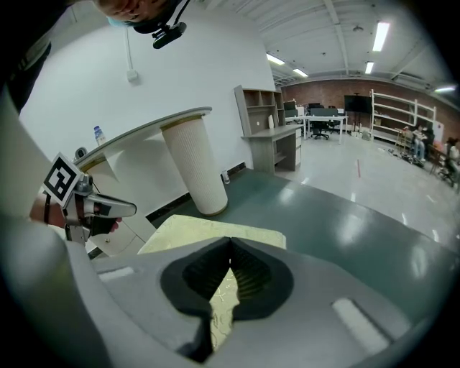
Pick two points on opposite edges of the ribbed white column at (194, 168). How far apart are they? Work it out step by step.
Real size ≈ 24.1 cm
Endpoints: (180, 173), (214, 162)
Apparent size = √((214 − 180)² + (173 − 162)²) = 36 px
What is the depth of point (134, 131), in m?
0.356
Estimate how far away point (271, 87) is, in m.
1.368
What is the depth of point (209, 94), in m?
0.928
